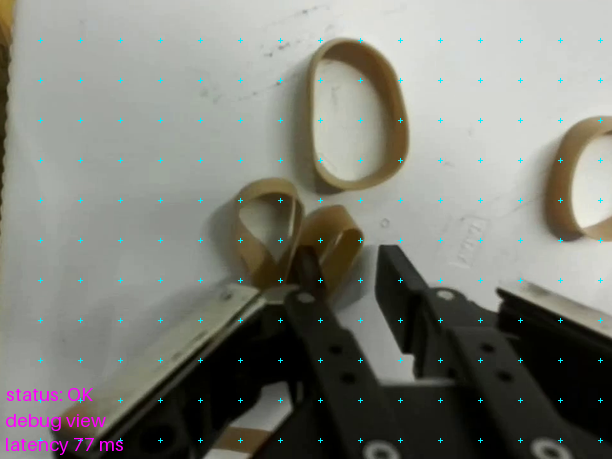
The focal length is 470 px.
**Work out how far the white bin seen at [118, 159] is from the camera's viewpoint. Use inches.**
6.1

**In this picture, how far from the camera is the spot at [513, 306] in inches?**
5.0

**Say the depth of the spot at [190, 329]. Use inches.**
4.4

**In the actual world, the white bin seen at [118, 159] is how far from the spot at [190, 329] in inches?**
3.0

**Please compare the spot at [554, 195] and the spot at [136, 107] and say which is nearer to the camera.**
spot at [136, 107]

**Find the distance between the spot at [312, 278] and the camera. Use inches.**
6.0

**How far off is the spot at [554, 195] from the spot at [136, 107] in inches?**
5.9

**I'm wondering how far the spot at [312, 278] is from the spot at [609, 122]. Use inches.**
4.5

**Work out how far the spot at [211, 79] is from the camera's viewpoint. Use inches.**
6.0

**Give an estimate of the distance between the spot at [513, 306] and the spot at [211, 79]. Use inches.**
4.4

